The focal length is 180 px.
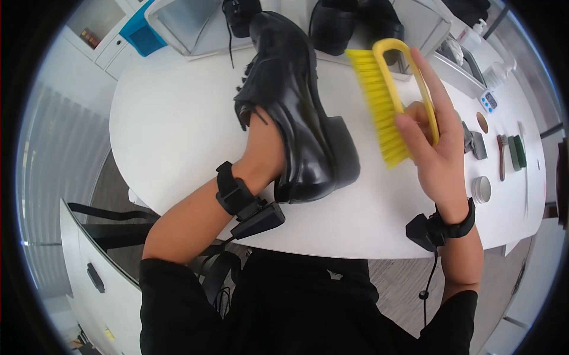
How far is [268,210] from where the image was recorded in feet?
0.710

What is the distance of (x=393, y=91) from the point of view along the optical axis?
14.7cm

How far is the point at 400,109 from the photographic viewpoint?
0.152 meters

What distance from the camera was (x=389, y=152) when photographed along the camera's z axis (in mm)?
175

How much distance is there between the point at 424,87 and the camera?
4.86 inches

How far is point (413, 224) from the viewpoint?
0.188m

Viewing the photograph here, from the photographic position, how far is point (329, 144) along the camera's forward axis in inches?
7.51

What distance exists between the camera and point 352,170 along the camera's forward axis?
0.202 meters
